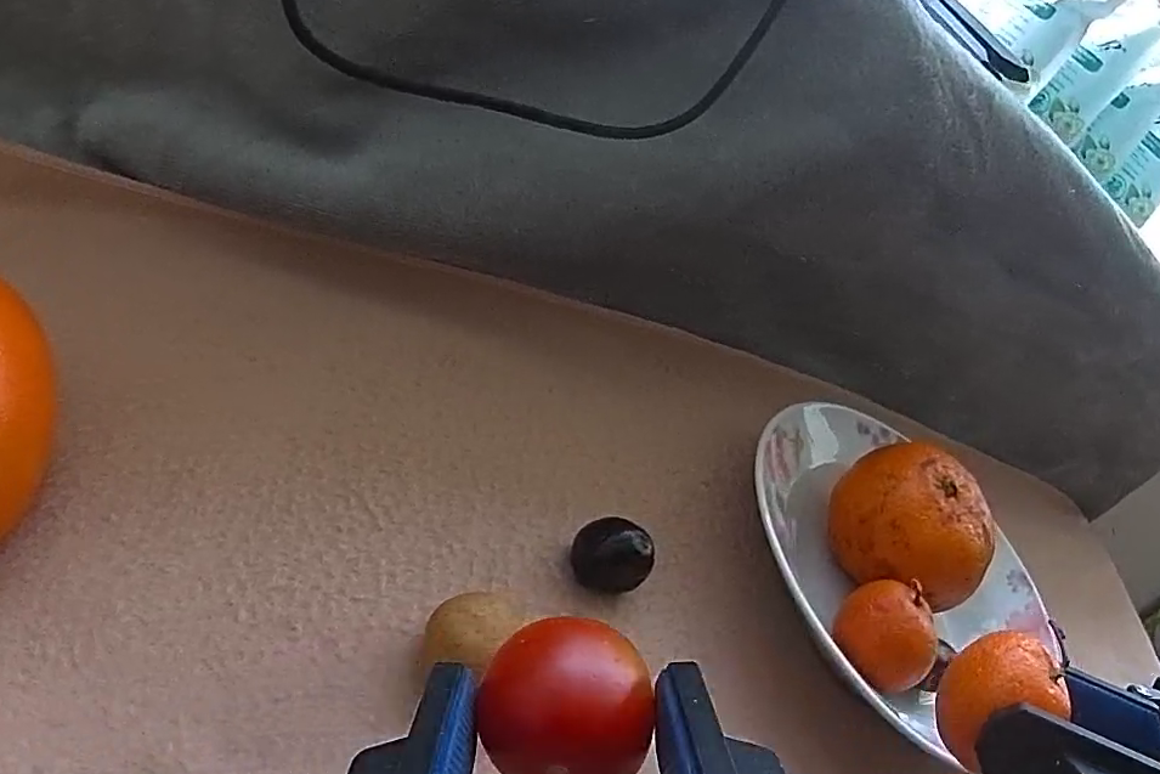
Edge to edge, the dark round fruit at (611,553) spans 2.5 cm.
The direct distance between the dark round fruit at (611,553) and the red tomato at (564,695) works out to 10.7 cm.
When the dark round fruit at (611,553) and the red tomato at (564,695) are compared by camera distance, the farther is the dark round fruit.
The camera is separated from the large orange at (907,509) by 25.5 cm.
